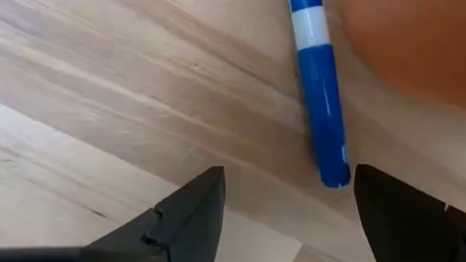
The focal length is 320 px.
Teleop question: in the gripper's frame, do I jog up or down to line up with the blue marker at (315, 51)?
up
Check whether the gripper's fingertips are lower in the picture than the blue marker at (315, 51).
yes
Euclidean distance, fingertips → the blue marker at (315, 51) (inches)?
1.7 inches
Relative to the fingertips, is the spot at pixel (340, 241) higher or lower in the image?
lower
